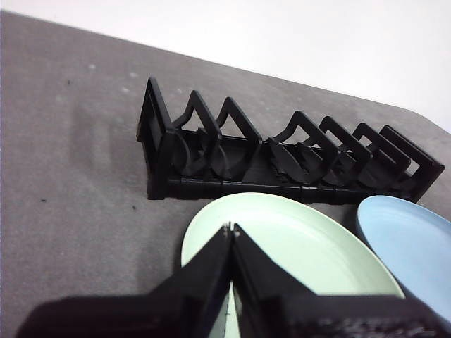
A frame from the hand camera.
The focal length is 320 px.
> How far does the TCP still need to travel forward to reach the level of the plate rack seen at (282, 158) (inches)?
Approx. 11.6 in.
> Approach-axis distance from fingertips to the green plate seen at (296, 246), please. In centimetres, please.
16.1 cm from the fingertips.
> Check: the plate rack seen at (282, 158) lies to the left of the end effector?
no
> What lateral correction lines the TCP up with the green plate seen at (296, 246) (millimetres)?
My estimate is 66 mm to the right.
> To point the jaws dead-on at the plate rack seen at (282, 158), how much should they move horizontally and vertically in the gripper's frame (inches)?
It's 2.7 in to the right and 2.6 in down.
